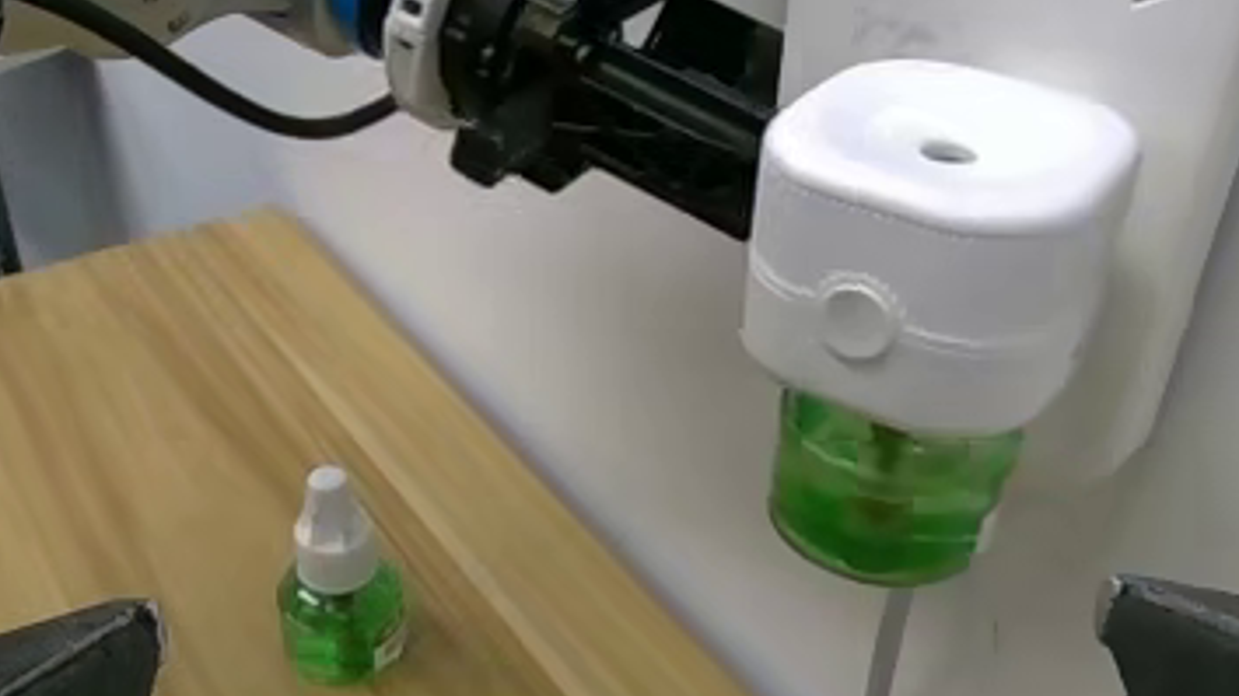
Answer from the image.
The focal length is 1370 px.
What's the range from the camera to the heater? [mm] No need to be exact. Format: JSON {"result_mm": 215}
Teleop here, how wide is the spare bottle so I can set the jaws? [mm] No need to be exact. Format: JSON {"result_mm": 39}
How far from the camera would you say the spare bottle is? [mm] No need to be exact. Format: JSON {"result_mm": 446}
